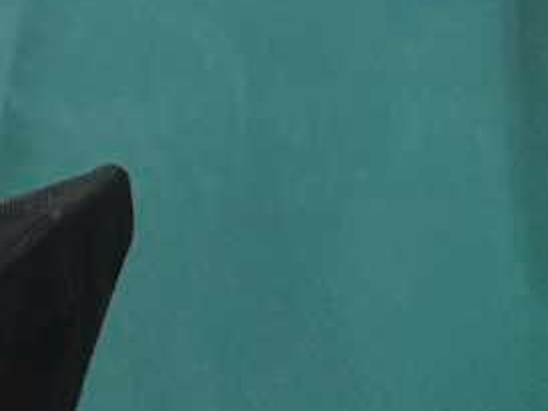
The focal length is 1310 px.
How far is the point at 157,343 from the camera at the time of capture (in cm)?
32.7

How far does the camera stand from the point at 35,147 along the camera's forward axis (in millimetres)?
354

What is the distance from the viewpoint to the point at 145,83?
0.362 metres

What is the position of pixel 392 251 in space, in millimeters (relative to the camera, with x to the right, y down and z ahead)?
(31, 12, 337)

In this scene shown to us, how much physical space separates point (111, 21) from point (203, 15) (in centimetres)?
2.6

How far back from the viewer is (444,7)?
373 millimetres

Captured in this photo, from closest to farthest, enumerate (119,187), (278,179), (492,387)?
1. (119,187)
2. (492,387)
3. (278,179)

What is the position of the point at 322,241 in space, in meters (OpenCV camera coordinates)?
(0.013, 0.009, 0.339)

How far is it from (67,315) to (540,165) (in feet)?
0.759

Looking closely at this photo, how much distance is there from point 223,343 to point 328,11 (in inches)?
4.15

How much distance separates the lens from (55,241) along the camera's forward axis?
0.131 m

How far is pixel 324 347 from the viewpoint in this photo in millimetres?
325

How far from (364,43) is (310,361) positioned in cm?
9.7

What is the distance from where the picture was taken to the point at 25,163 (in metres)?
0.351

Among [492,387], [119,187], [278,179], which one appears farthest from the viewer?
[278,179]

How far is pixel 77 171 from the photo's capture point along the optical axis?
35.0 cm

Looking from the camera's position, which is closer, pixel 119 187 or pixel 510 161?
pixel 119 187

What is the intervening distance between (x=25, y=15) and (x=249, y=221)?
0.303 ft

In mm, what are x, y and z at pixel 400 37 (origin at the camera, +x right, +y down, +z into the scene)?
(36, -48, 368)

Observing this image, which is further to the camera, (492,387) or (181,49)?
(181,49)

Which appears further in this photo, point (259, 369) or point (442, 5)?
point (442, 5)

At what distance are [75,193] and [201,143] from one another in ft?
0.701

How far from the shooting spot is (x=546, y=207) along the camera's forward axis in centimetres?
34.2
